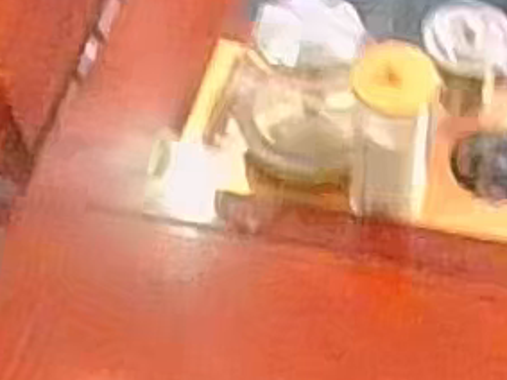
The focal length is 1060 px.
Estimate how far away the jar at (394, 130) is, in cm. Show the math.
Endpoints: (401, 40), (376, 217)
Real size ≈ 15.4 cm
Apparent size = √((401 − 376)² + (217 − 40)²) = 179 px
Depth = focal length × real size ÷ apparent size = 1060 × 15.4 ÷ 179 = 91.2 cm
